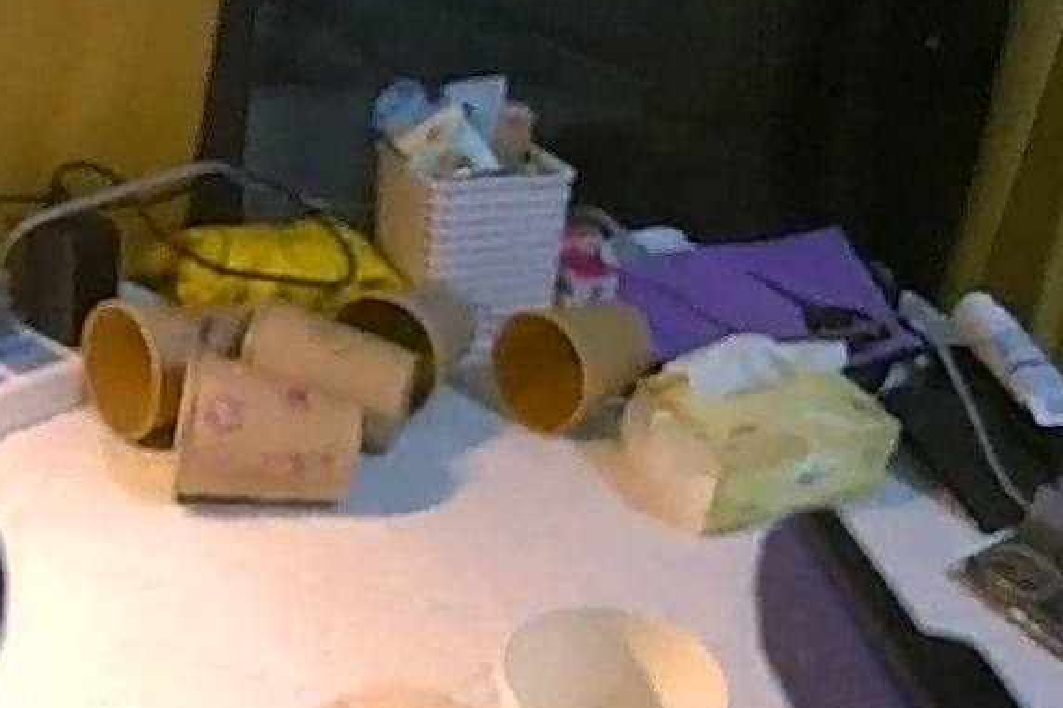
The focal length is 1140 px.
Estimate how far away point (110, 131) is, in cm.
62.7
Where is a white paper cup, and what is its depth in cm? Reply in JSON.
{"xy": [612, 699], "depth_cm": 35.0}
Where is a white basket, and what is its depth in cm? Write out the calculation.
Pixel: (487, 238)
Endpoints: (382, 245), (560, 250)
Apparent size = √((560 - 382)² + (250 - 245)²) = 178 px
Actual size ≈ 11.2 cm
Distance from the camera = focal length × actual size / apparent size = 1140 × 11.2 / 178 = 71.7 cm
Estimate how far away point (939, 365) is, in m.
0.657
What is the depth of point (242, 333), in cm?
58.4
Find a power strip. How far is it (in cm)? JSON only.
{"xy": [23, 380], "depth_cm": 57.2}
